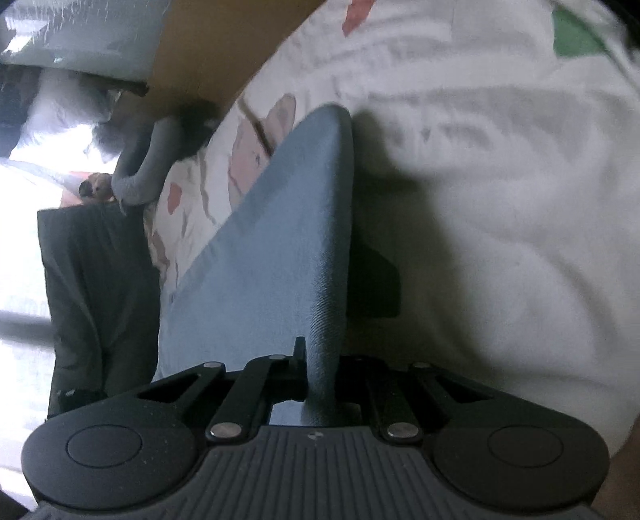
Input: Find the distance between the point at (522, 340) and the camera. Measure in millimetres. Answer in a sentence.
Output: The depth is 104 millimetres.
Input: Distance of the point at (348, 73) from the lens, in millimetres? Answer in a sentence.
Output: It's about 235 millimetres away.
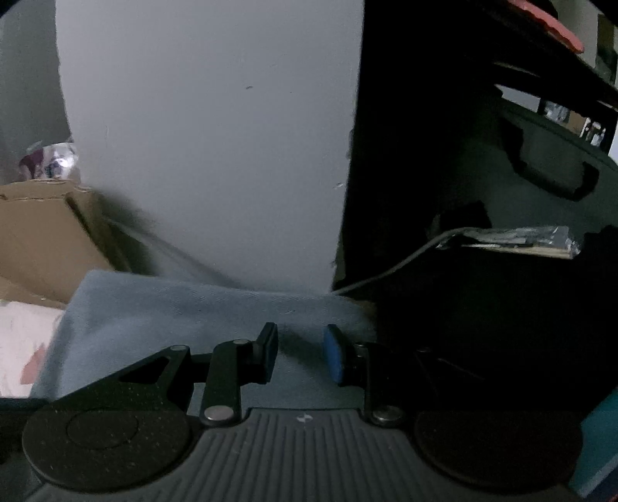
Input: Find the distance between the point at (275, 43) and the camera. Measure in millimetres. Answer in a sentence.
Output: The depth is 138 millimetres.
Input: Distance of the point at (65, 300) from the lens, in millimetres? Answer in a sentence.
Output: It's about 277 millimetres away.
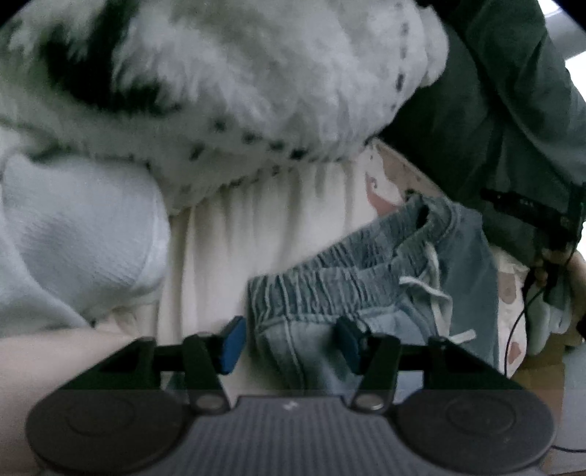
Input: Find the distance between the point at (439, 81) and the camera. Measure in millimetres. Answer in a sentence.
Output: The depth is 268 millimetres.
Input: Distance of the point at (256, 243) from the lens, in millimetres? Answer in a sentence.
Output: It's about 175 millimetres away.
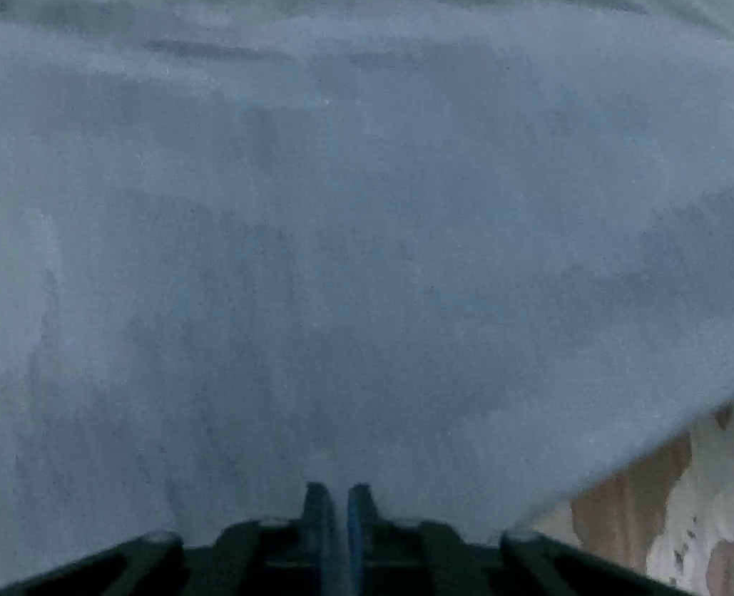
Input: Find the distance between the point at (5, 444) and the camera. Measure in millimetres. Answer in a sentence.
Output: The depth is 130 millimetres.
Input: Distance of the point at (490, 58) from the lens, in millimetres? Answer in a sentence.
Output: It's about 241 millimetres away.
